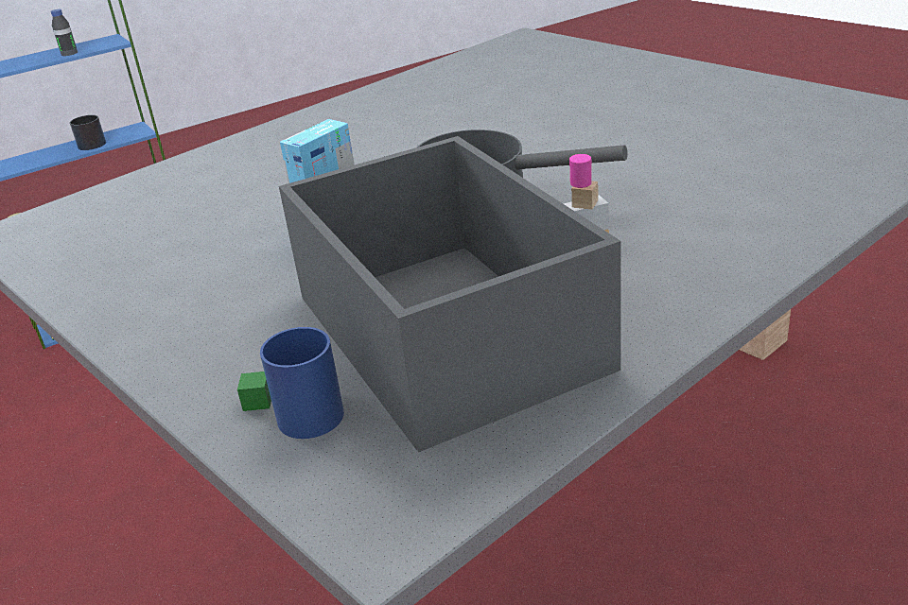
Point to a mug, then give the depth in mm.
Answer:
(303,385), 980 mm

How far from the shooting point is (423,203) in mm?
1284

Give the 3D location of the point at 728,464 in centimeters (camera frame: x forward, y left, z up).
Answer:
(224.4, -66.7, -39.4)

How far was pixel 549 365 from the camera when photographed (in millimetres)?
1012

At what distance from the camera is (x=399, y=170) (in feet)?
4.083

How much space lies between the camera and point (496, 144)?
1.489 metres

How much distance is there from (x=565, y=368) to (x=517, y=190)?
0.242 metres

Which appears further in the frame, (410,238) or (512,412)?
(410,238)

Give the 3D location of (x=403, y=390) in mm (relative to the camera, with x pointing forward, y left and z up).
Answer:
(957, 52, -92)

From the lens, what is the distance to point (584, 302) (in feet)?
3.264

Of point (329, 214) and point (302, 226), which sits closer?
point (302, 226)

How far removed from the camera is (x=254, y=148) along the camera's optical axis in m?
1.774

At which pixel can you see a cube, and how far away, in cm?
[584, 197], 126.9 cm

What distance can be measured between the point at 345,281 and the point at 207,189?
27.53 inches

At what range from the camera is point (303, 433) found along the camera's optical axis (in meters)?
1.013

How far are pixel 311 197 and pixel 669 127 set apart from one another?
76.5cm

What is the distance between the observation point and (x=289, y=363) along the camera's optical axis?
1.047 meters

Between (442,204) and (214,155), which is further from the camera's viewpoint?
(214,155)

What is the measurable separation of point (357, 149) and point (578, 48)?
67.9cm
